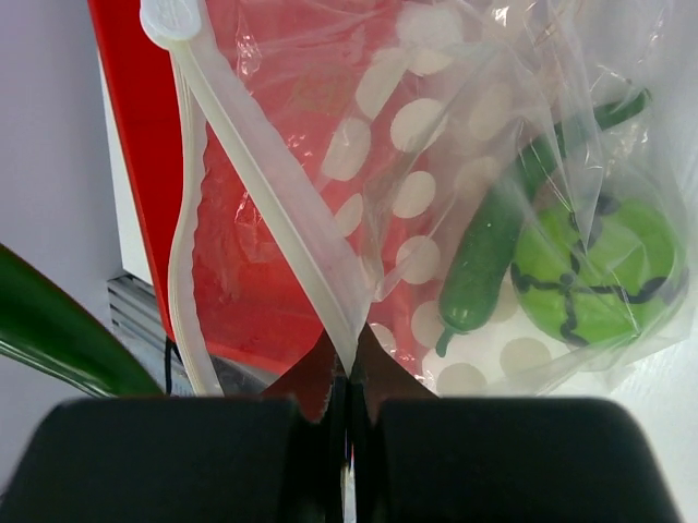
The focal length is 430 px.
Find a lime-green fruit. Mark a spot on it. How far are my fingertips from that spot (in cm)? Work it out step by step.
Where the fingertips would meet: at (348, 321), depth ≈ 14.9 cm
Lime-green fruit: at (609, 293), depth ≈ 27.2 cm
Forward = object depth - fingertip depth = 27.2 - 14.9 = 12.3 cm
Right of the fingertips ≈ 16.6 cm
Down from the fingertips ≈ -0.2 cm
Straight-line distance = √(forward² + right² + down²) = √(12.3² + 16.6² + (-0.2)²) = 20.7 cm
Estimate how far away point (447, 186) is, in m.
0.302
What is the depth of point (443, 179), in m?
0.302
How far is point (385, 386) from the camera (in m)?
0.083
